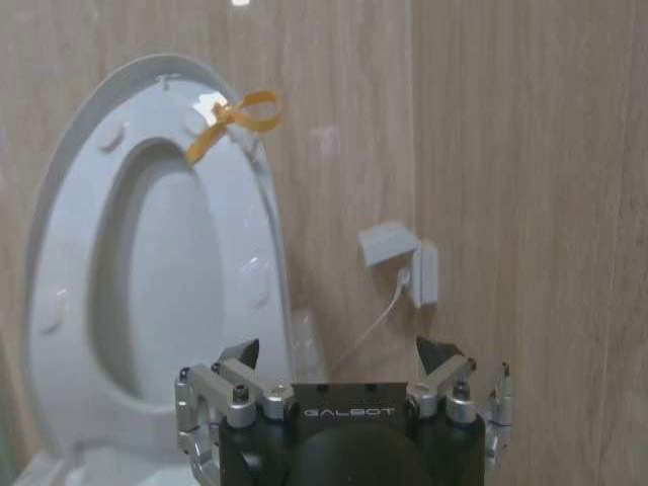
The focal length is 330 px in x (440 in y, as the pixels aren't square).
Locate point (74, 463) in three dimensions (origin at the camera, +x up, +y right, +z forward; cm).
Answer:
(-24.8, -39.1, 50.3)

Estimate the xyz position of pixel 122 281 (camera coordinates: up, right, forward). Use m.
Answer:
(-0.038, -0.319, 0.507)

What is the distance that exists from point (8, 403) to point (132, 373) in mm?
596

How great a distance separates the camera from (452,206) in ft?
1.918

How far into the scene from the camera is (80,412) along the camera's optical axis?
18.52 inches

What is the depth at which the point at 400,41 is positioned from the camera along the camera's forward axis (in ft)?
2.436

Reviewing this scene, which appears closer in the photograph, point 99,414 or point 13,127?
point 99,414

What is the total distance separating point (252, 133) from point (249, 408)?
1.272 ft

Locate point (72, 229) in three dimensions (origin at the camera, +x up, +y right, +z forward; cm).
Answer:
(2.2, -36.6, 46.7)

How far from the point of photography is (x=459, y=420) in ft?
0.433

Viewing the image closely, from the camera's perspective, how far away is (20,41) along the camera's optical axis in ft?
2.369

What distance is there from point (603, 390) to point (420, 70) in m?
0.562

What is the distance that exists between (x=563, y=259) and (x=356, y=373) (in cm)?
58.3

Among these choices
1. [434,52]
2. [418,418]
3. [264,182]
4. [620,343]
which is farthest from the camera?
[434,52]

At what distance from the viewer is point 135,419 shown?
472 millimetres

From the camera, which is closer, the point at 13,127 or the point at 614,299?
the point at 614,299

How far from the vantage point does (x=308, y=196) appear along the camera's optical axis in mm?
786

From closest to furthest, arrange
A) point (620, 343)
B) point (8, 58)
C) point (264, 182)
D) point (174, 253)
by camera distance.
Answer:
point (620, 343)
point (264, 182)
point (174, 253)
point (8, 58)

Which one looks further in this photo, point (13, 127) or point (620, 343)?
point (13, 127)

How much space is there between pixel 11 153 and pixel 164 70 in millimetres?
543

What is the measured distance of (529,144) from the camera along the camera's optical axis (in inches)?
14.67

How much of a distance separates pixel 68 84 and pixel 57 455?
59.2cm

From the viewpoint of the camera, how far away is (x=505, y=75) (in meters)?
0.408
